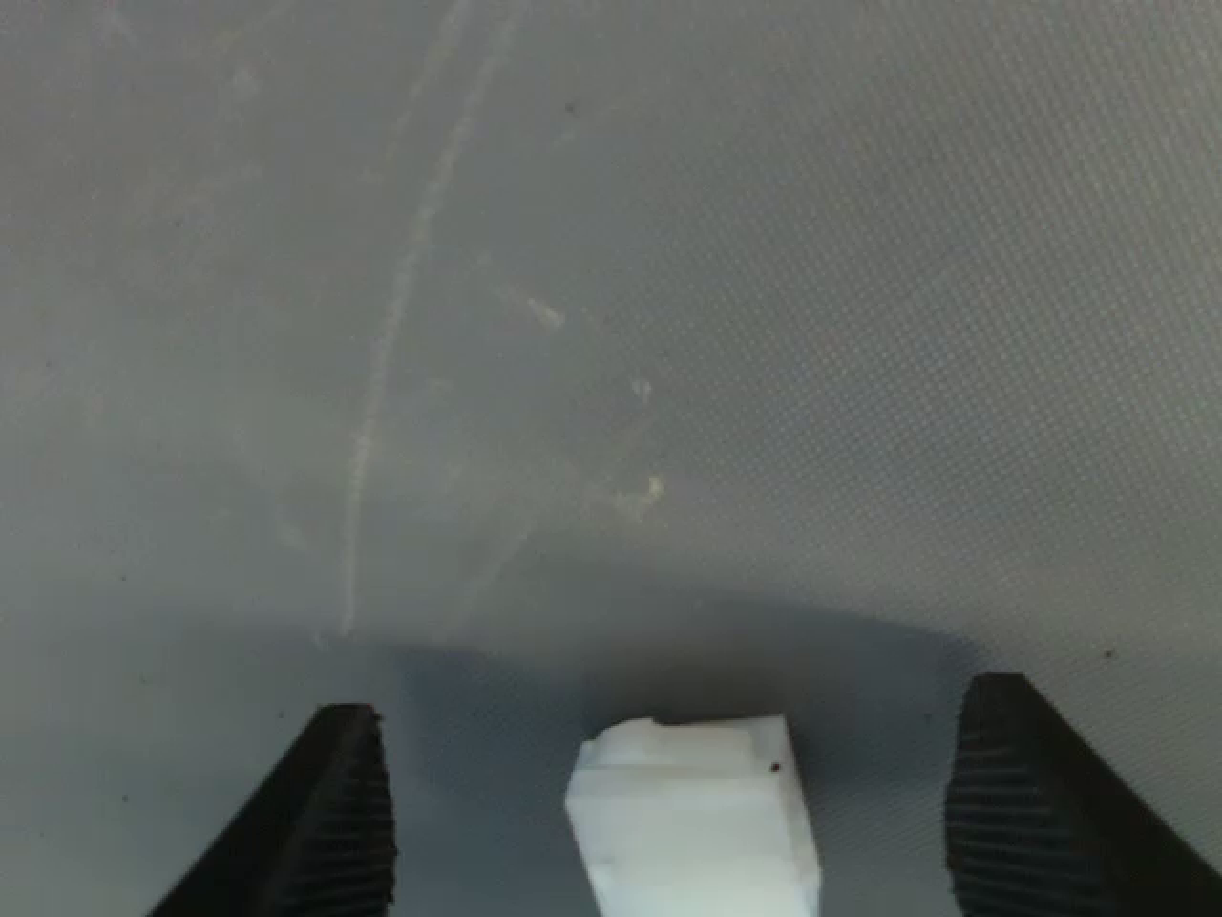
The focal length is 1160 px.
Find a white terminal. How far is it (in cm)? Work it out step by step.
Location: (694, 816)
Endpoints: (570, 821), (808, 815)
Apparent size = sqrt((808 - 570)**2 + (821 - 815)**2) = 238 px
Real size ~ 2.7 cm
Depth = focal length * real size / apparent size = 1160 * 2.7 / 238 = 13.2 cm
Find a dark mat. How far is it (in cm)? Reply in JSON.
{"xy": [764, 289], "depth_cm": 10.8}
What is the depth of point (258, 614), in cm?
13.5
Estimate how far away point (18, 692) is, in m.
0.148
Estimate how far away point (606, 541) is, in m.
0.123
